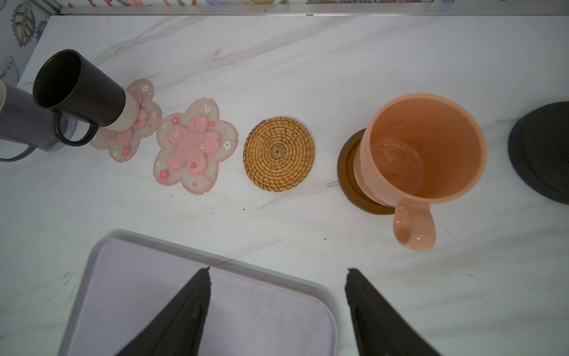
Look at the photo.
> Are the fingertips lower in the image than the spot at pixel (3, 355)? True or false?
false
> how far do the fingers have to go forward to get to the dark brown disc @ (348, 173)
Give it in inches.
6.7 inches
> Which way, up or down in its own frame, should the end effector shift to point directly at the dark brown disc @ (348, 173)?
down
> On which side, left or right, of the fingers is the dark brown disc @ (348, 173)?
right
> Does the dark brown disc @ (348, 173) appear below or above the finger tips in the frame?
above
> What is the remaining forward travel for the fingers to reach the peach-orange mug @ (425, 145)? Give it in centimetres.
14.8 centimetres
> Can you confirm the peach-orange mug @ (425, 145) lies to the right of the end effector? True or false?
true
